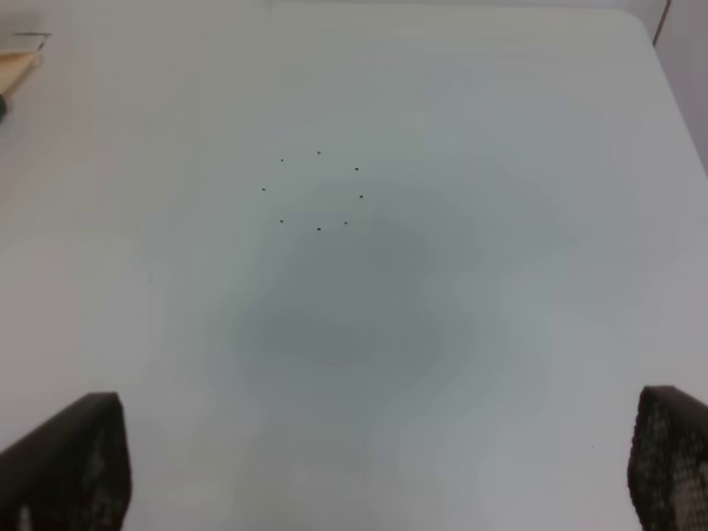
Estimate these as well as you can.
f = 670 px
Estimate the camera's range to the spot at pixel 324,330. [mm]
441 mm
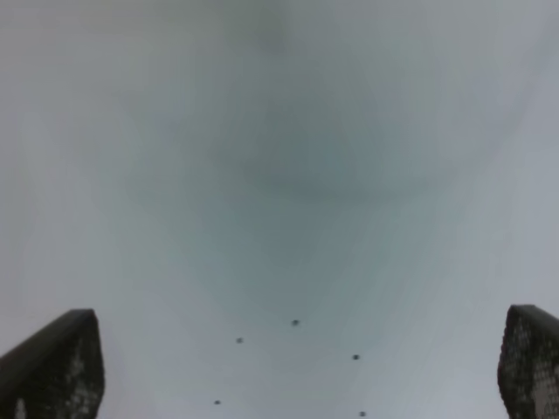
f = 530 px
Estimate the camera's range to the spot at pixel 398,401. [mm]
273 mm
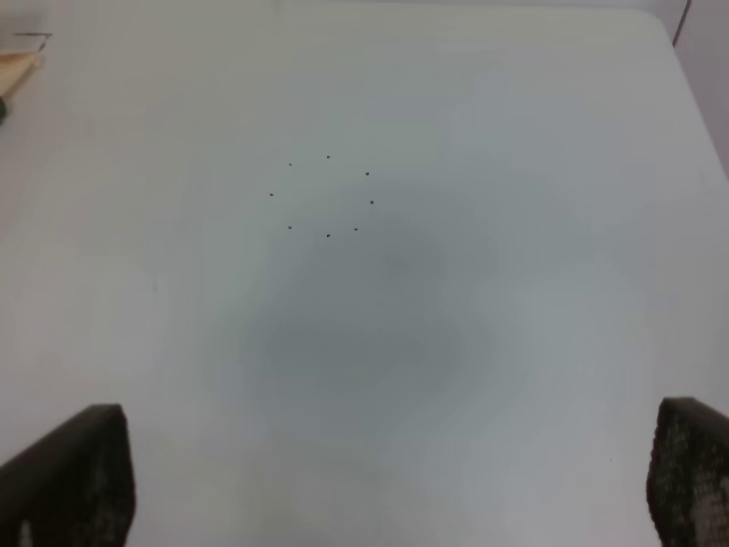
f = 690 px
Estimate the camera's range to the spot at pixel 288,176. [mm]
541 mm
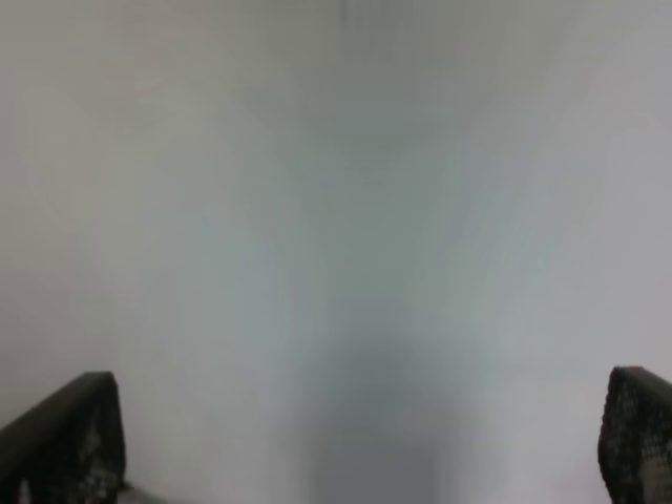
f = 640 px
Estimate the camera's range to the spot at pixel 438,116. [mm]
315 mm
